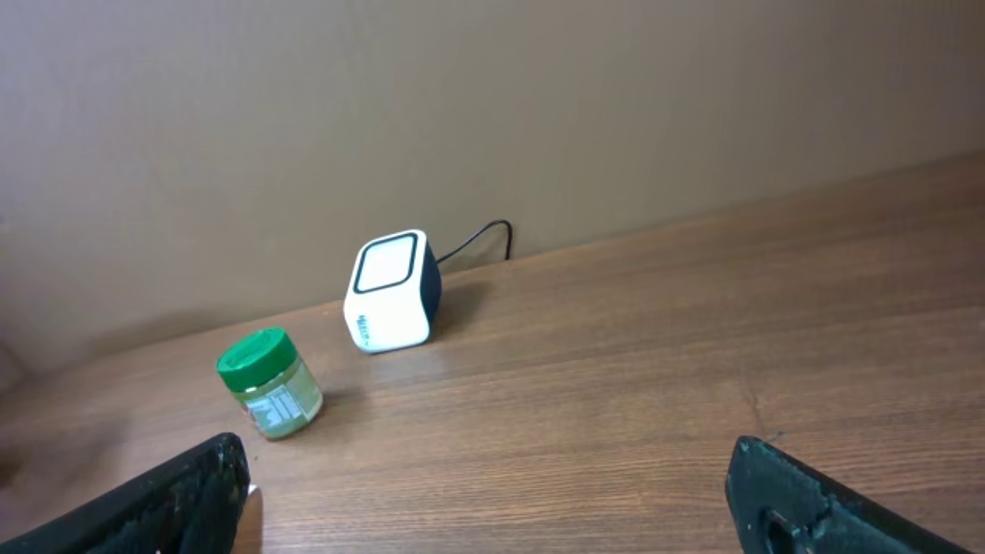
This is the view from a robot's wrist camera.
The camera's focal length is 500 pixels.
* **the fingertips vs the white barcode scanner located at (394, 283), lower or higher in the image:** lower
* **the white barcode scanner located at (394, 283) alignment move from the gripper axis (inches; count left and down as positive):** +3.9, +6.1
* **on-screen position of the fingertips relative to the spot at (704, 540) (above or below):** above
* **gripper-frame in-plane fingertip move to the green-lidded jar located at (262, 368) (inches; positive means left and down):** +7.7, +7.0
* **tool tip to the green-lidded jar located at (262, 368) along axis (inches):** 11.1
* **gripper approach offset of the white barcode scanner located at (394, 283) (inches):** 15.7
